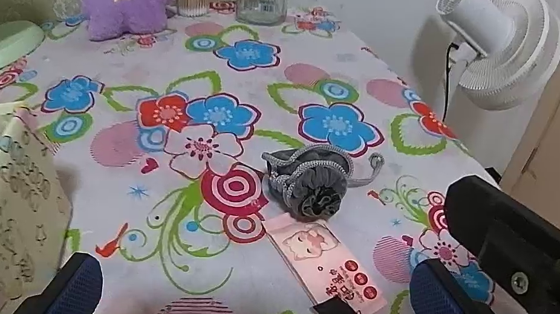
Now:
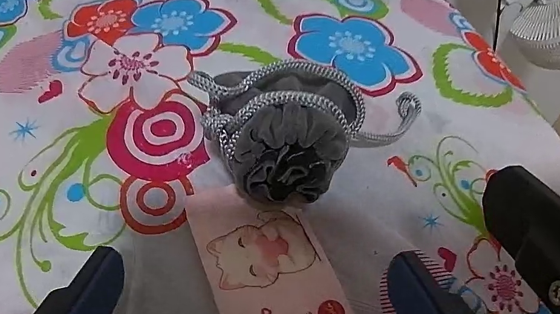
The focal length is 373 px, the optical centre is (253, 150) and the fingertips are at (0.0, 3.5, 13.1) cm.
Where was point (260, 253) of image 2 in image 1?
[310, 243]
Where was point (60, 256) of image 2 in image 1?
[193, 261]
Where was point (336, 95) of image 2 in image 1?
[338, 159]
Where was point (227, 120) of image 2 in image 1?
[286, 178]
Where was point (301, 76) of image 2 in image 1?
[318, 151]
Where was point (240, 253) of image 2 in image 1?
[300, 244]
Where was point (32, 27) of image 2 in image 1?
[107, 116]
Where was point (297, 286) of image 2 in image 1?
[332, 255]
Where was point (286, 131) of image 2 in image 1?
[319, 180]
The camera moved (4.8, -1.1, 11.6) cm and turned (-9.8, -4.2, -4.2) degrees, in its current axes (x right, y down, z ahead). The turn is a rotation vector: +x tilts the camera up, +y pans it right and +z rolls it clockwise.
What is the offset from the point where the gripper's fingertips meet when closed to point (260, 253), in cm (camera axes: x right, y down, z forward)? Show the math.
Same point in image 1: (310, 243)
Lens distortion: small
With the camera's turn undone = (310, 243) rotated by (9.8, 4.2, 4.2) degrees = (332, 183)
Shift in x = 332 - 260 = 72 px
Pixels from centre = 332 - 253 = 79 px
Depth = (focal length * move right - pixels from centre * move ahead) / shift = (373 * 4.8 - 79 * 11.6) / 72 = (1790.4 - 916.4) / 72 = 874 / 72 = 12.1 cm
Right of the camera: about 0.2 cm
Down from the camera: about 3.5 cm
Offset = (right, down, depth) - fingertips = (0.2, 3.5, 12.1) - (0.0, 3.5, 13.1) = (0.2, 0.0, -1.0) cm
Between the fingers? yes
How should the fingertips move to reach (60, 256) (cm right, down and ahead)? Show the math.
Same point in image 1: (193, 261)
Lens distortion: too large to triangulate
Depth by eye: about 12.3 cm
Right of the camera: about -7.3 cm
Down from the camera: about 4.0 cm
Offset = (right, down, depth) - fingertips = (-7.3, 4.0, 12.3) - (0.0, 3.5, 13.1) = (-7.3, 0.5, -0.8) cm
Between the fingers? no
